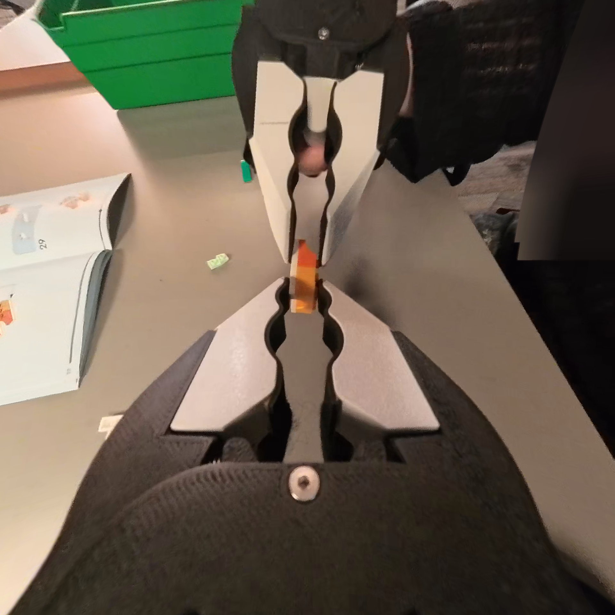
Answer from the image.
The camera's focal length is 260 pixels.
How far away does the surface at <398, 314> sit from the point where this was shot, in mm?
around 188 mm
State how much farther from the camera the surface at <386, 171> is than the surface at <583, 344>. Answer in mm.
around 103 mm
What's the z-distance of the surface at <107, 68> from the camera, in mm?
around 324 mm
does the surface at <266, 83> sit closer to the lens than the surface at <446, 447> does
nope
